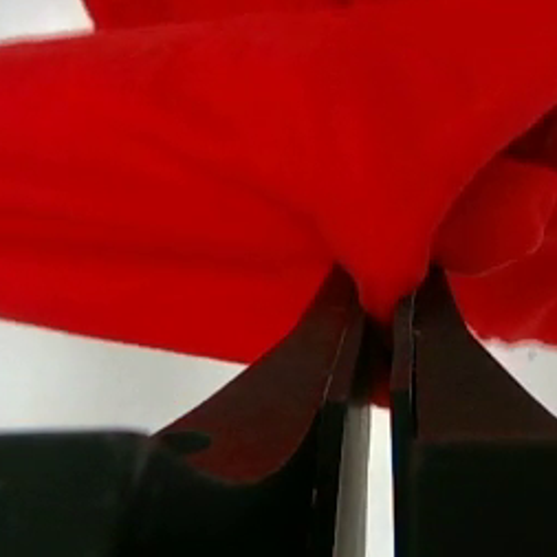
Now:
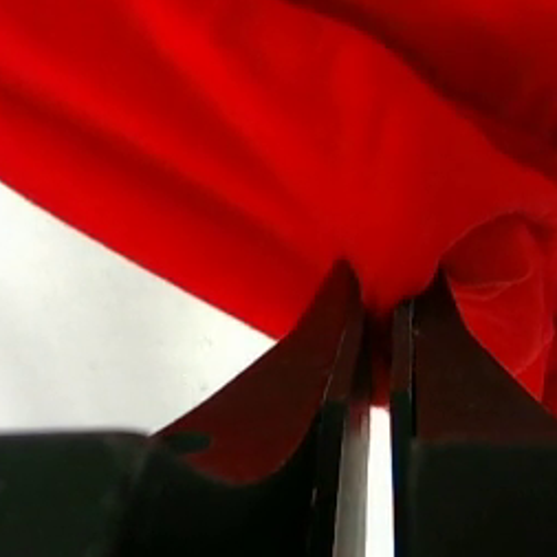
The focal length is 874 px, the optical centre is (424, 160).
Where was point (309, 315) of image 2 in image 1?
on the gripper
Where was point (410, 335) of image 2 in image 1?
on the gripper
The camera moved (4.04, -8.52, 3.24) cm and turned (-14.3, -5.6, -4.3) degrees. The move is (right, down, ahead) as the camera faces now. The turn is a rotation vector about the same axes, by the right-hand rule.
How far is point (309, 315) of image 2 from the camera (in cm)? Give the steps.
Match in image 1: it moves with the camera, so can't triangulate
Depth: about 11.2 cm
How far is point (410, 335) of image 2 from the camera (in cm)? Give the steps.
Match in image 1: it moves with the camera, so can't triangulate
Depth: about 10.4 cm
